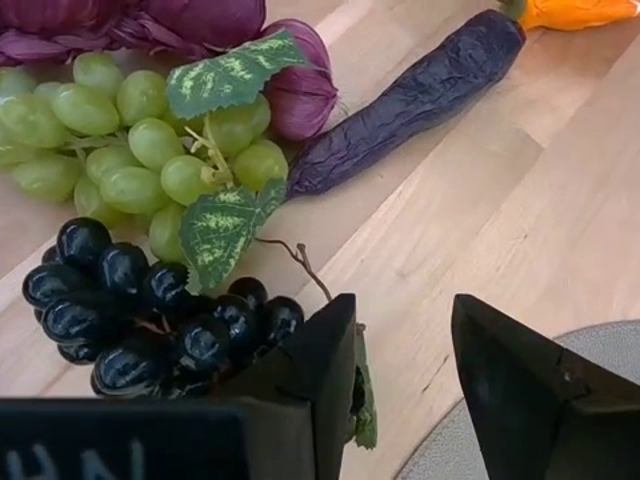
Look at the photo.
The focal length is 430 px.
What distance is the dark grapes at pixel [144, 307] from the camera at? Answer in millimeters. 175 mm.
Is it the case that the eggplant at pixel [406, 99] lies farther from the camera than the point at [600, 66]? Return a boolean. False
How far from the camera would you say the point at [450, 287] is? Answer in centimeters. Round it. 24 cm.
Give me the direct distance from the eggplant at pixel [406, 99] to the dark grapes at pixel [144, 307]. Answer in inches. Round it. 6 in.
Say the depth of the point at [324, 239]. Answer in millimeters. 238 mm.
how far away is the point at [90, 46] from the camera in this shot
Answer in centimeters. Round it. 20 cm.
